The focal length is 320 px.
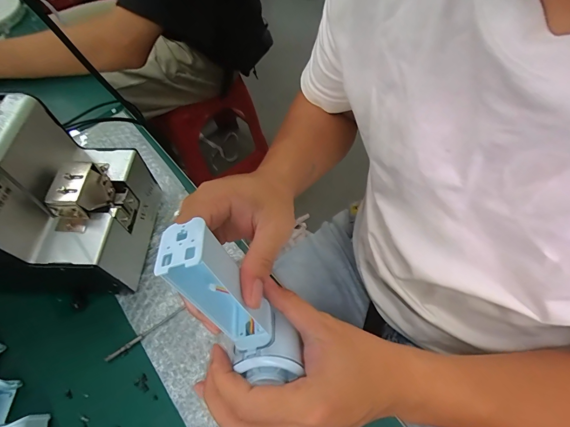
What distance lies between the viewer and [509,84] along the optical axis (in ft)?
0.575

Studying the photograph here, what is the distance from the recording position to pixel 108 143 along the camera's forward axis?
0.433m

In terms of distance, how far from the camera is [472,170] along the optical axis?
237 millimetres

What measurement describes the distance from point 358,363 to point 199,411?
141 mm

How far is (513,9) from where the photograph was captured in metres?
0.166

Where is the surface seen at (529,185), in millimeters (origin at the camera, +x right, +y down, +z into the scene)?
(158, -18, 210)

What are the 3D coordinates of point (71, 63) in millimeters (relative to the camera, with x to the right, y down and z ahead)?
(-352, -247, 531)

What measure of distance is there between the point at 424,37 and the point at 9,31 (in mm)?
791

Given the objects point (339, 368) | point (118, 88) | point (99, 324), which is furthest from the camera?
point (118, 88)

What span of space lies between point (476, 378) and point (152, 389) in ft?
0.858

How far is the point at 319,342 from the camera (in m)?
0.222

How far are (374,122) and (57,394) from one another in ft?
1.227

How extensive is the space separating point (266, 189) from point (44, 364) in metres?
0.264

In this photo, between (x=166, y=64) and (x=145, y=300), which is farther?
(x=166, y=64)

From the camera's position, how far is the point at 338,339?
0.229 metres

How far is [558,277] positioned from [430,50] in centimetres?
17.5

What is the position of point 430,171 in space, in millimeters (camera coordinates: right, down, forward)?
(119, -35, 265)

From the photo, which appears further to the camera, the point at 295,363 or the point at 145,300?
the point at 145,300

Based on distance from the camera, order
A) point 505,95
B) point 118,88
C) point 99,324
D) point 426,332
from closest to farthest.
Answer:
point 505,95 → point 99,324 → point 426,332 → point 118,88

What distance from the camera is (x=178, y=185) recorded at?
0.384 meters

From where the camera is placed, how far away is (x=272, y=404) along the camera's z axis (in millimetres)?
191

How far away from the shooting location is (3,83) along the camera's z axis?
20.54 inches

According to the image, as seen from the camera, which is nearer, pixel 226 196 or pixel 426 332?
pixel 226 196
